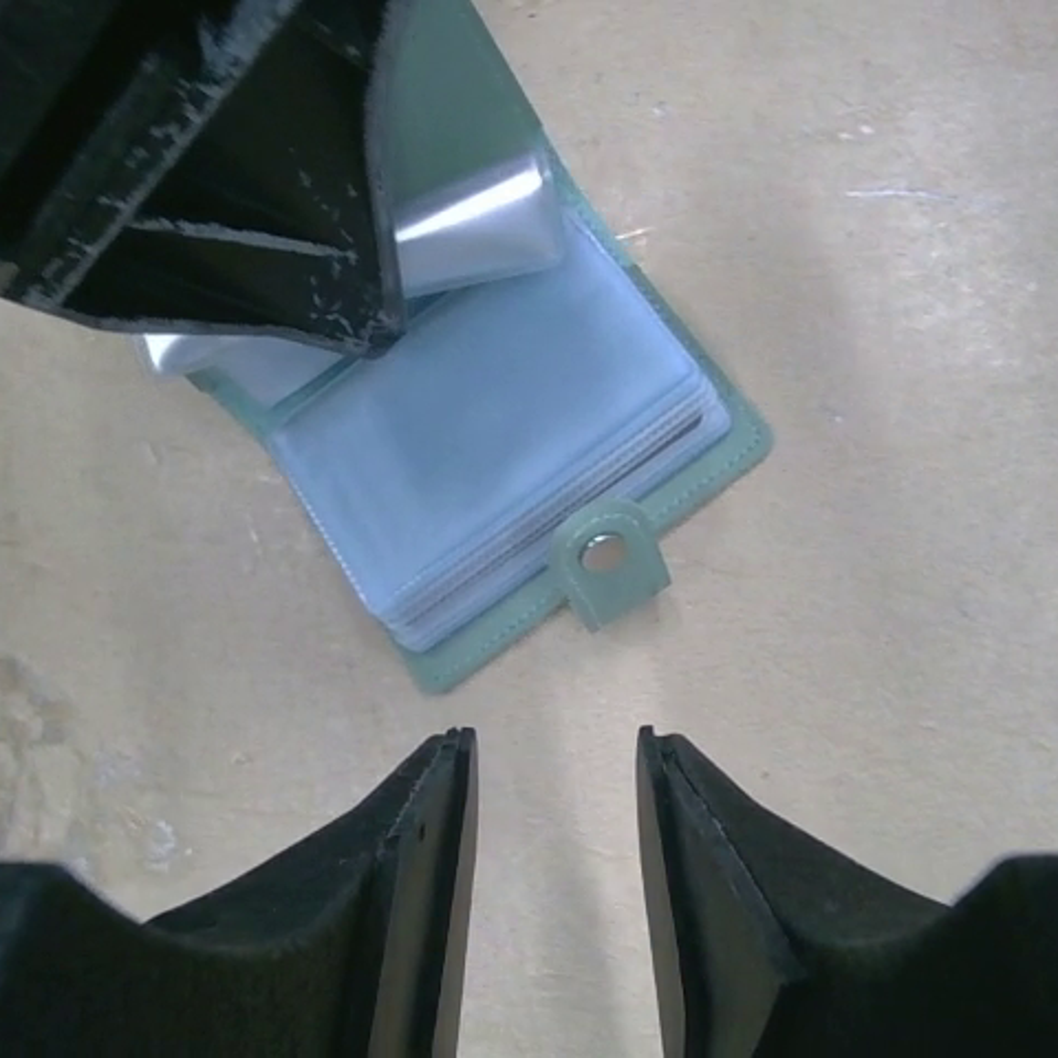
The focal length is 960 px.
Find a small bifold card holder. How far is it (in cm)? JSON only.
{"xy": [497, 457], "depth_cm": 22.4}
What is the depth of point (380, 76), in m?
0.15
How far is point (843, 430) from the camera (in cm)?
22.9
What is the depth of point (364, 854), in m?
0.09
